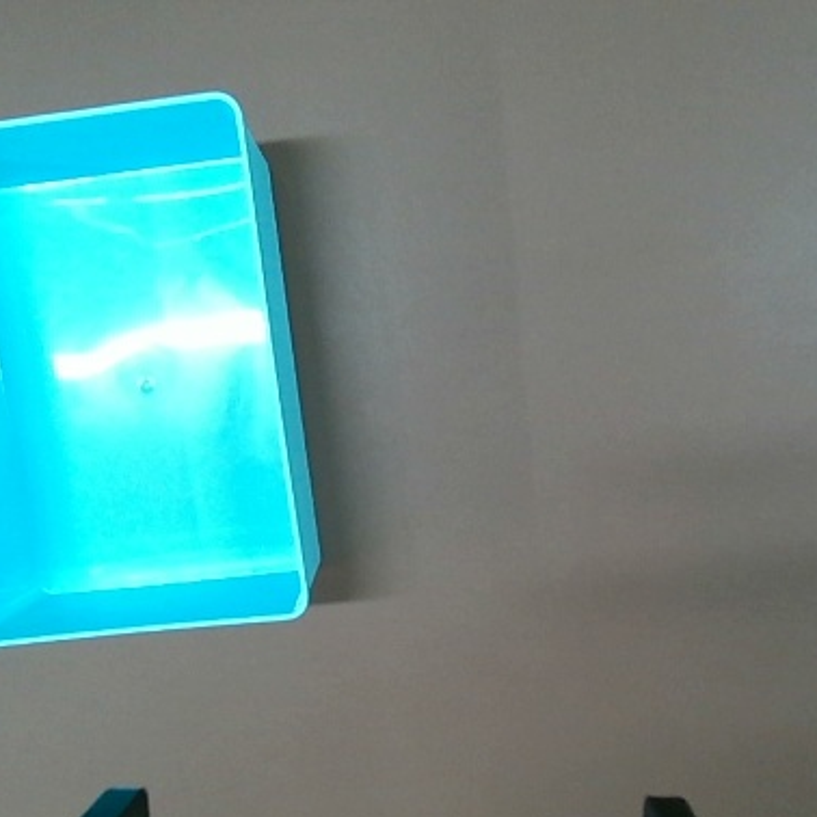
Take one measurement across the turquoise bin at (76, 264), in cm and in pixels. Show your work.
Physical size ≈ 32.6 cm
Opposite edges: (52, 115), (121, 631)
Apparent size = √((121 - 52)² + (631 - 115)²) = 521 px
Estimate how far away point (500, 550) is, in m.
0.63
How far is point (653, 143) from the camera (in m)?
0.58
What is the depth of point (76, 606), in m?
0.61
